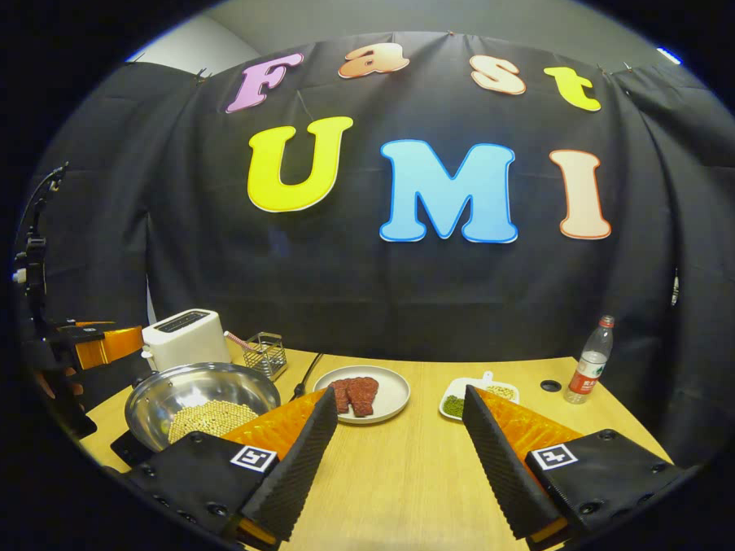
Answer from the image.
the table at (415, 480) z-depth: 27 centimetres.
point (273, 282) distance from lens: 74 centimetres.
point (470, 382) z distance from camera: 51 centimetres.
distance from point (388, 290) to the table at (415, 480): 51 centimetres.
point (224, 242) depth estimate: 75 centimetres.
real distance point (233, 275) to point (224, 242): 13 centimetres.
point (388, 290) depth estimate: 68 centimetres.
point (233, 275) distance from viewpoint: 77 centimetres.
